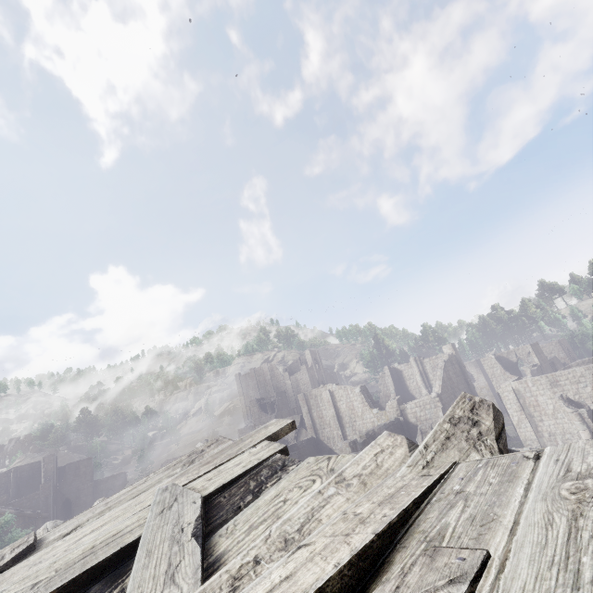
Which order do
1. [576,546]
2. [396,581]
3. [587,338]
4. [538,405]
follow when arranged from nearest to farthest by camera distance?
[576,546], [396,581], [538,405], [587,338]

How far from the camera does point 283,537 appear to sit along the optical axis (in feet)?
7.67

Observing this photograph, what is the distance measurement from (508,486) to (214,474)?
333cm

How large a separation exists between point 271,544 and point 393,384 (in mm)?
44485

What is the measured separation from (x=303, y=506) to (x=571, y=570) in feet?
6.77

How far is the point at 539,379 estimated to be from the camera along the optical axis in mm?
26703

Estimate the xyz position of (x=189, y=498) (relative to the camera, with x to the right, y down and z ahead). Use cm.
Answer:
(-117, 220, 323)

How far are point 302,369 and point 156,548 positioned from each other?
225 ft

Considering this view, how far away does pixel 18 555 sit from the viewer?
10.8 feet

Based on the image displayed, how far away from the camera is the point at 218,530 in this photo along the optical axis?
2.81 metres

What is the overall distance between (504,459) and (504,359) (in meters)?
53.1

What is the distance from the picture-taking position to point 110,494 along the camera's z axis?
61.5 m

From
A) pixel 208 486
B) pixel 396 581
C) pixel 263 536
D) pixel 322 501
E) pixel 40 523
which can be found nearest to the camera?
pixel 396 581

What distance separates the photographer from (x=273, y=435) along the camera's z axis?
4.71 m

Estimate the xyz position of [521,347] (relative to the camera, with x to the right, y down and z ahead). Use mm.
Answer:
(32941, 7539, 43469)

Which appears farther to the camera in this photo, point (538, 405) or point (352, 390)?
point (352, 390)

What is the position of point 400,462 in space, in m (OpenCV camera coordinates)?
(1.06, 1.70, 3.02)

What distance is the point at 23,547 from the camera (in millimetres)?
3371

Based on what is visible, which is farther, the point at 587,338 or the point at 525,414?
the point at 587,338

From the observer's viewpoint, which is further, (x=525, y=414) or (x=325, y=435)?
(x=325, y=435)

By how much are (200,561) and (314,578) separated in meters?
1.39

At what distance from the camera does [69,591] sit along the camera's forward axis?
2.52 metres

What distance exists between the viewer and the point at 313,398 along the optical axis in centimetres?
4297
